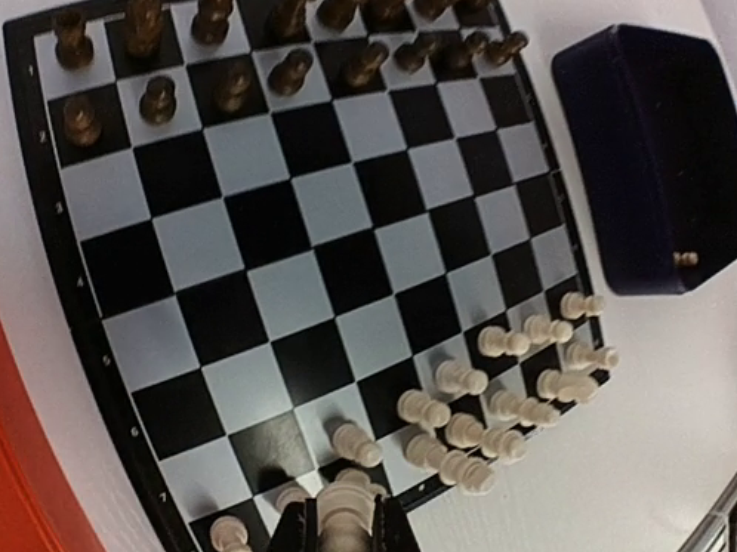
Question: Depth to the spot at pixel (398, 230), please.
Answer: about 241mm

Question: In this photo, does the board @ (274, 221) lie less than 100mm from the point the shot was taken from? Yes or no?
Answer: no

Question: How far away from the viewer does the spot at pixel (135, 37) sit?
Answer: about 176mm

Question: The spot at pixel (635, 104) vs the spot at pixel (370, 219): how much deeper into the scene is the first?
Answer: about 37mm

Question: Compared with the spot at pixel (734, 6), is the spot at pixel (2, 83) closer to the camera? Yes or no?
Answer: yes

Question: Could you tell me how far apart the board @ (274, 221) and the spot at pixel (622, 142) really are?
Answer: about 224mm

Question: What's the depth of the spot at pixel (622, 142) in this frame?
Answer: about 286mm

